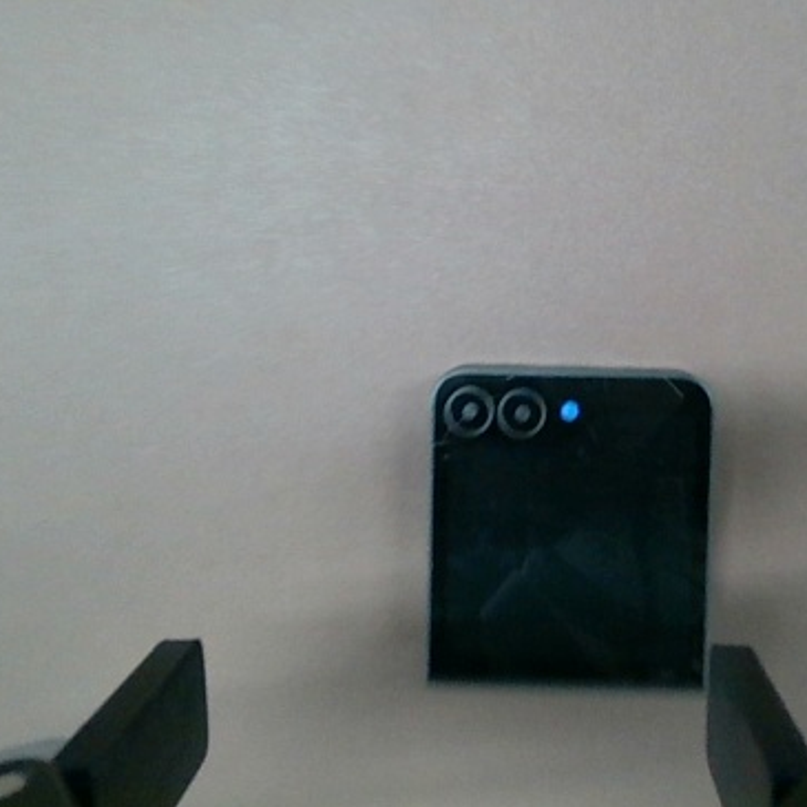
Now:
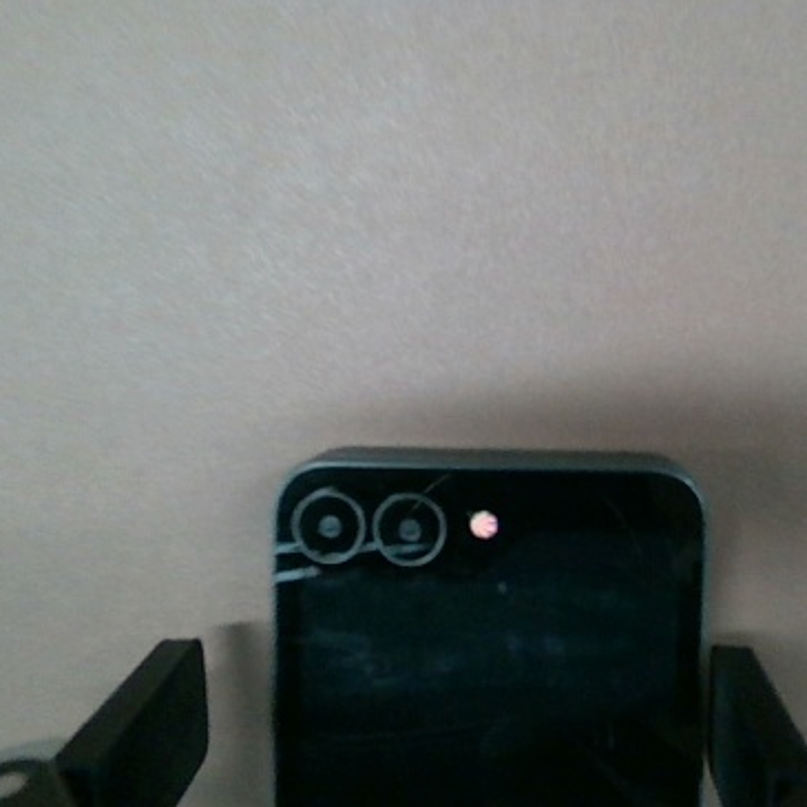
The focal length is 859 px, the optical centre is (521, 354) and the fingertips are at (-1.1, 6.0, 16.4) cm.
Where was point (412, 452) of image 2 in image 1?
[518, 366]
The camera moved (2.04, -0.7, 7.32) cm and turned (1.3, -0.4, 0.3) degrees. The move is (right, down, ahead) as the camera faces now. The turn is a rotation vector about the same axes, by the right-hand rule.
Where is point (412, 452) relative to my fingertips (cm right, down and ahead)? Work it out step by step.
Match in image 1: (518, 366)
Lens distortion: small
Corrected for the turn = (518, 366) rotated by (-1.3, 0.4, -0.3) degrees = (524, 386)
Shift in x = 524 − 412 = 112 px
Pixels from centre = 524 − 521 = 3 px
Depth = (focal length × move right − pixels from centre × move ahead) ÷ shift = (859 × 2.04 − 3 × 7.32) ÷ 112 = (1752.36 − 21.96) ÷ 112 = 1730.4 ÷ 112 = 15.5 cm
Right of the camera = (x − centre x) × depth ÷ focal length = (412 − 521) × 15.5 ÷ 859 = -2.0 cm
Down from the camera = (y − centre y) × depth ÷ focal length = (452 − 354) × 15.5 ÷ 859 = 1.8 cm
From the fingertips = (right, down, depth) − fingertips = (-2.0, 1.8, 15.5) − (-1.1, 6.0, 16.4) = (-0.9, -4.2, -0.9) cm
Is that point where the fingertips would close? no
